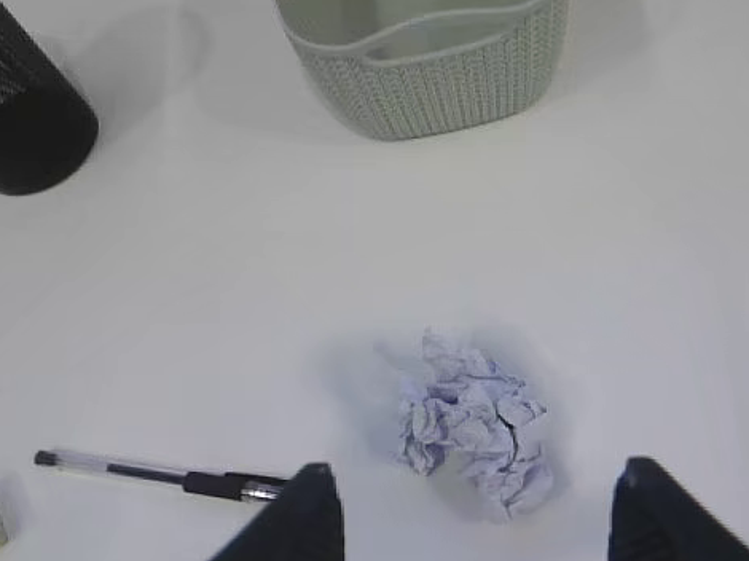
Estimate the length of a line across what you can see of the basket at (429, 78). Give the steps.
Actual span ≈ 13.9 cm
Edge pixels: (295, 54), (560, 54)
Span in the image = 560 − 295 = 265 px
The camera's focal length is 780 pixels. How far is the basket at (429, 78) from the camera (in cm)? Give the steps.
Distance from the camera = focal length × actual span / span in the image = 780 × 13.9 / 265 = 40.9 cm
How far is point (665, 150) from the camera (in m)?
0.434
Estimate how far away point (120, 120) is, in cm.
49.6
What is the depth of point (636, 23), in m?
0.476
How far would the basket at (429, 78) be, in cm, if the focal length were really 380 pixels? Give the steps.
Distance from the camera = focal length × actual span / span in the image = 380 × 13.9 / 265 = 19.9 cm
